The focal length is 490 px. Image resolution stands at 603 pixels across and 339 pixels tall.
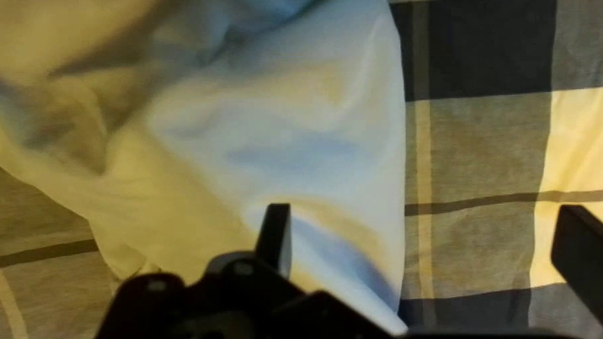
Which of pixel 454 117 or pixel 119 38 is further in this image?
pixel 454 117

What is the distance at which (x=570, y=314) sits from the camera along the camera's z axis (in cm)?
35.8

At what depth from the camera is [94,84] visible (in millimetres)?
252

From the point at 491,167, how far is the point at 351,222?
10.8cm

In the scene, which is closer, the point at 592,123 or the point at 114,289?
the point at 592,123

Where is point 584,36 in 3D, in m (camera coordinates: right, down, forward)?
(0.166, -0.078, 0.278)

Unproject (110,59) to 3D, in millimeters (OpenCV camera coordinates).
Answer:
(-96, -56, 252)

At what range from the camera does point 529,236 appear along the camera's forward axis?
0.34 meters

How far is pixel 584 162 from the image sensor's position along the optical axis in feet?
1.01

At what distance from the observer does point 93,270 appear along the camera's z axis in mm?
342

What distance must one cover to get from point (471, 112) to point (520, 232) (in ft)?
0.32

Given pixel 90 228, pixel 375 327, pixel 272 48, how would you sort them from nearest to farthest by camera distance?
pixel 375 327 → pixel 272 48 → pixel 90 228

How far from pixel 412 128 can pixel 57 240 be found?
9.68 inches

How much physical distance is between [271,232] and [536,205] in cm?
25.4

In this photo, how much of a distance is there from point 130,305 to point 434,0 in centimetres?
24.0

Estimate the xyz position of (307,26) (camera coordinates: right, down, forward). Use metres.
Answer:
(0.003, -0.071, 0.244)

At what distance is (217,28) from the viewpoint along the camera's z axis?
0.814 feet

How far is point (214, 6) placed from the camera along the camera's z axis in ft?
0.81

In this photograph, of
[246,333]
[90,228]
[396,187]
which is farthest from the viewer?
[90,228]

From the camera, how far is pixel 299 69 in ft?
0.80

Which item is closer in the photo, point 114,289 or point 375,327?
point 375,327

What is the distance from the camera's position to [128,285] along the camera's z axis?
109 millimetres
